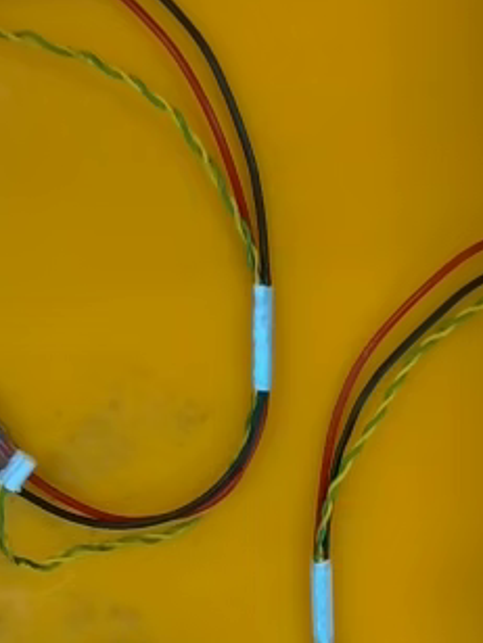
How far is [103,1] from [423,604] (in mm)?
159

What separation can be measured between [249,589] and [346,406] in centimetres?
5.2

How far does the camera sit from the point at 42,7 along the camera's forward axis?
0.183 m

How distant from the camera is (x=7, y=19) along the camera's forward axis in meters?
0.183

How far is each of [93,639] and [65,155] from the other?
0.117 m

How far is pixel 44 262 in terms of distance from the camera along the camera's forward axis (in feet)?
0.627

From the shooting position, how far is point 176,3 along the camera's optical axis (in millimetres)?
181

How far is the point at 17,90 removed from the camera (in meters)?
0.185

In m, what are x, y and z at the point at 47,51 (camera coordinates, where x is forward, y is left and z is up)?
(0.184, 0.041, 0.058)

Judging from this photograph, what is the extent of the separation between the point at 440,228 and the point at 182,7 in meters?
0.074

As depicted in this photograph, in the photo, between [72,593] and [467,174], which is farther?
[72,593]

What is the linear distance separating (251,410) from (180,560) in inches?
1.67

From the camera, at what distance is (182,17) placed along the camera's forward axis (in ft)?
0.591

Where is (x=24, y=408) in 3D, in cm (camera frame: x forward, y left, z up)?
(19.6, 5.0, -2.0)

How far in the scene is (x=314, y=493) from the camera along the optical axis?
0.197 metres

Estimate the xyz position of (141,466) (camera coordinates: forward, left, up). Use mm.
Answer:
(198, 23, -35)

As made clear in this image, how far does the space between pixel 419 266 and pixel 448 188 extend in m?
0.019

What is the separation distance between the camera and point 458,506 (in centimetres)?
19.6

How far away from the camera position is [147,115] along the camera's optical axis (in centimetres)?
18.5
